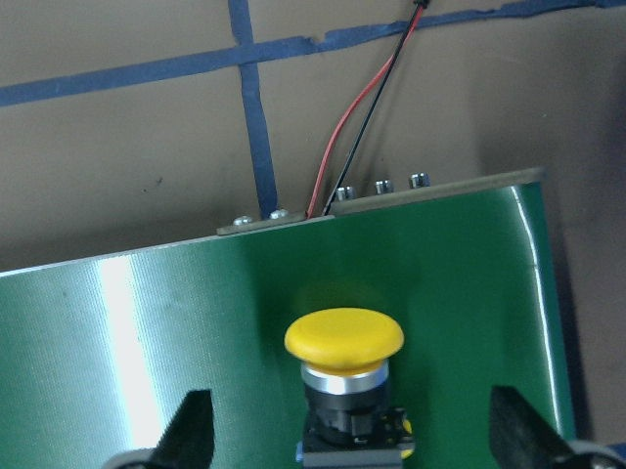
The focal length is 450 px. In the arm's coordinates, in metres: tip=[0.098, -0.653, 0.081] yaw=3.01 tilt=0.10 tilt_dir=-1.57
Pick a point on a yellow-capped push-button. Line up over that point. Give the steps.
Yellow-capped push-button: at (339, 341)
Spot straight below the gripper: (348, 398)
Error right in the picture ≈ -0.003 m
Error up in the picture ≈ 0.021 m
Picture right, in the arm's axes = (cos(yaw), sin(yaw)) = (cos(3.01), sin(3.01)) = (-0.991, 0.131)
Picture up, in the arm's axes = (-sin(yaw), cos(yaw)) = (-0.131, -0.991)
Move = error right * picture right + error up * picture up = -0.003 * (-0.991, 0.131) + 0.021 * (-0.131, -0.991) = (0.000, -0.021) m
Target = tip + move = (0.098, -0.653) + (0.000, -0.021) = (0.098, -0.674) m
Length of the move = sqrt(0.000^2 + (-0.021)^2) = 0.021 m
Lined up already (within 0.02 m)? 0.021 >= 0.02, so no
